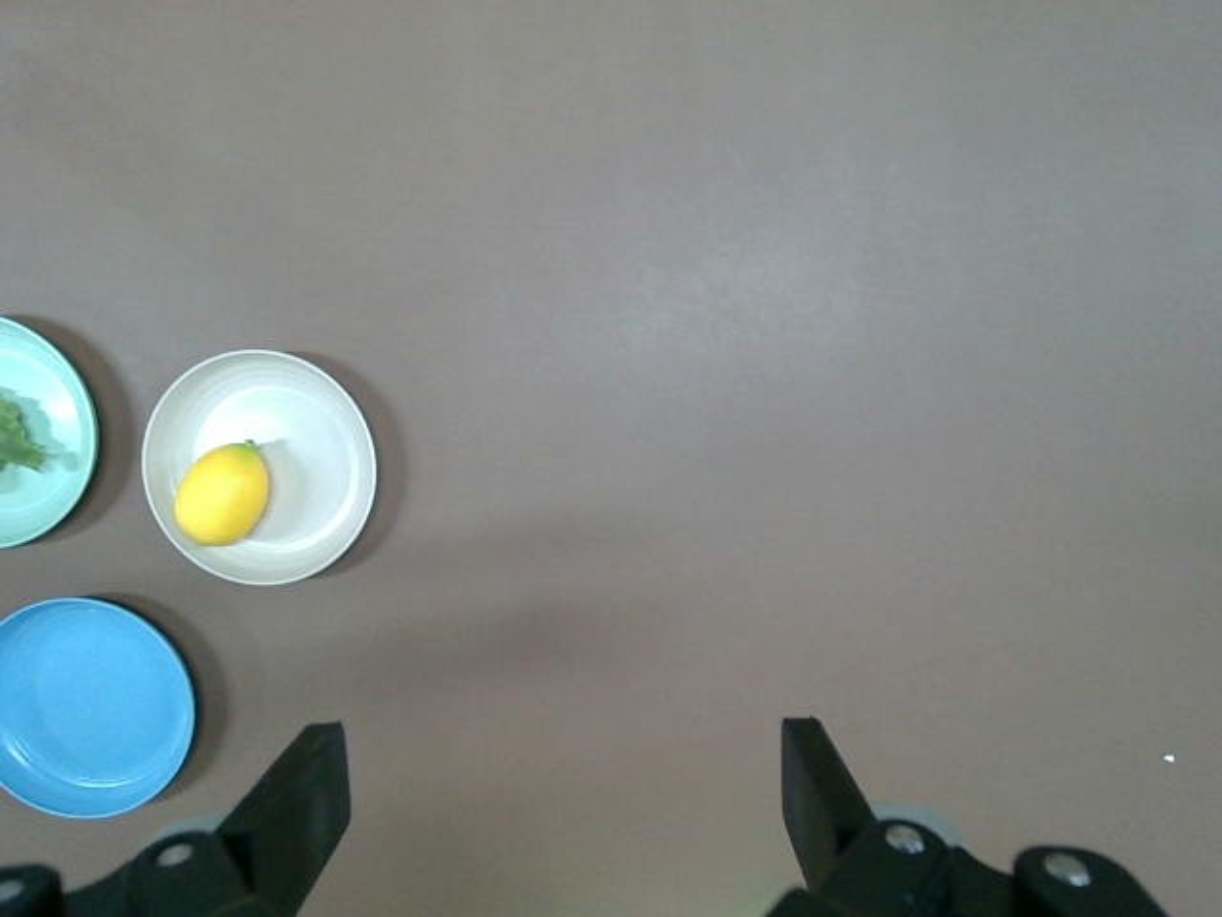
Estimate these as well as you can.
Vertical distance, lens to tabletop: 0.630 m
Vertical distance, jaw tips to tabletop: 0.472 m
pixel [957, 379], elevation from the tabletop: 0.000 m
